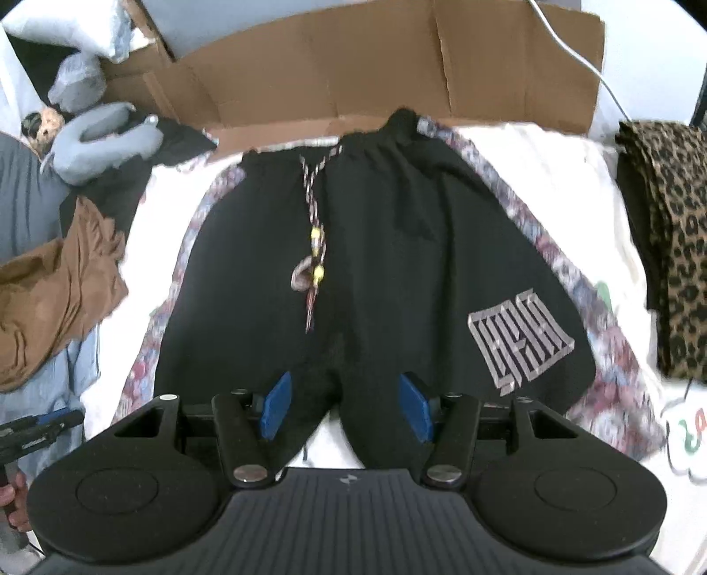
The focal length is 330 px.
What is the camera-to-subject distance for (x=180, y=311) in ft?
1.28

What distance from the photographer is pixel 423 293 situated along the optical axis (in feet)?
1.04

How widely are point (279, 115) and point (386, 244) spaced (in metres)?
0.44

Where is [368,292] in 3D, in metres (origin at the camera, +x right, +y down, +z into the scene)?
(0.017, -0.007, 0.328)

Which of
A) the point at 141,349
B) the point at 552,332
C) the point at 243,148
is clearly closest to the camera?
the point at 552,332

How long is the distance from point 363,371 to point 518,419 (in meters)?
0.23

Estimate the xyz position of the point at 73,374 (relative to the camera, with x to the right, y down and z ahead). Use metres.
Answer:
(-0.492, 0.133, 0.414)

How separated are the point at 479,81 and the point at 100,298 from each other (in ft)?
2.29

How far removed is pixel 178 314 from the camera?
0.39 meters

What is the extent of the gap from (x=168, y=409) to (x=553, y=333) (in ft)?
0.99

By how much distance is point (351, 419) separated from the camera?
279 mm

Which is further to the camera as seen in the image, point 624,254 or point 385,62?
point 385,62

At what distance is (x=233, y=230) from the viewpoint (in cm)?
42.6

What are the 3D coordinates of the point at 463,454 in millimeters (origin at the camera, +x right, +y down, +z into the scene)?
(24, 33, 63)

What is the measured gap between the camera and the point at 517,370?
25.9 cm

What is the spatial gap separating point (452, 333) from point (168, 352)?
0.34 metres

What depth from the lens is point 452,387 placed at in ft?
0.89

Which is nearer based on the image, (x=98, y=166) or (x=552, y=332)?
(x=552, y=332)

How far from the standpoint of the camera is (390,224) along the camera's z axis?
14.08 inches

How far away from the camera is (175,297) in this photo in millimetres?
411

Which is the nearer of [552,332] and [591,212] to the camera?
[552,332]

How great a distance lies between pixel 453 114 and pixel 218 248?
0.42m

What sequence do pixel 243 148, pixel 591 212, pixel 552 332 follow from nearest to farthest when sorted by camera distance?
pixel 552 332
pixel 591 212
pixel 243 148
